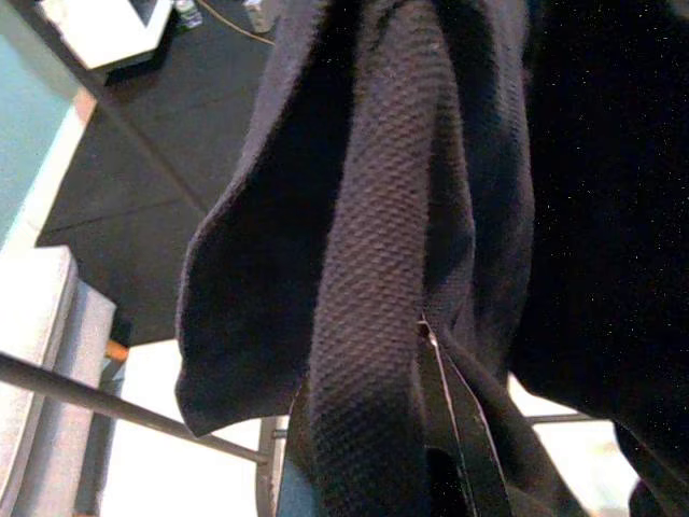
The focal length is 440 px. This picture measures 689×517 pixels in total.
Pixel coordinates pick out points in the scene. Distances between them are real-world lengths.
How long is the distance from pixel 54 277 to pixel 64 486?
1.135 feet

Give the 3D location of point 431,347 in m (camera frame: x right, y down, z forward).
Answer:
(0.015, 0.016, 0.078)

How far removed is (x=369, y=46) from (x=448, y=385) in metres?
0.053

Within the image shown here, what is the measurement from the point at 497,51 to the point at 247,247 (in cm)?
5.4

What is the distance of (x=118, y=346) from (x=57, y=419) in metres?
0.268

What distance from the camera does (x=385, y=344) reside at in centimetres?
5.3

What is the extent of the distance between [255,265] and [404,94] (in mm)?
45

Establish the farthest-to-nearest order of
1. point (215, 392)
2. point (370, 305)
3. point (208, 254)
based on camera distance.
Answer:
1. point (215, 392)
2. point (208, 254)
3. point (370, 305)

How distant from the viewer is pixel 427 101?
57mm

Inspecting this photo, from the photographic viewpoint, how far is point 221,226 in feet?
0.253

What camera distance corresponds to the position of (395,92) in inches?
2.54

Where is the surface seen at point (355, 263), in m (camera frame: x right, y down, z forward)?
(0.001, 0.001, 0.058)

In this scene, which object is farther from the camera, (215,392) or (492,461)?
(215,392)

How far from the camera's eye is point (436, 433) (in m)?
0.064

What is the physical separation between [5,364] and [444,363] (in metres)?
0.343

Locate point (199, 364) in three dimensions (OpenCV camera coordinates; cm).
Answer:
(-3.5, 2.5, 10.3)

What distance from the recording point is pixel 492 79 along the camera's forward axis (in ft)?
0.219

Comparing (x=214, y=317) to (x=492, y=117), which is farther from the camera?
(x=214, y=317)

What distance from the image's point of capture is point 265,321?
0.336 ft

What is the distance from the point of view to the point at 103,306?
0.884 meters

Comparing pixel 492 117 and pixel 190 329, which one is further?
pixel 190 329

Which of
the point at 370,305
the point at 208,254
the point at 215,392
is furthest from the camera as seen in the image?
the point at 215,392

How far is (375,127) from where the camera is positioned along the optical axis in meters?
0.064
